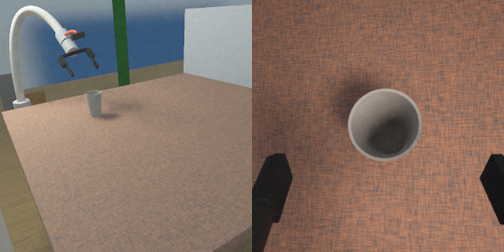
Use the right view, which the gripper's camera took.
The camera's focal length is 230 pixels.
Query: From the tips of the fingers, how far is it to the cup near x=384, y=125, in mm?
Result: 202 mm
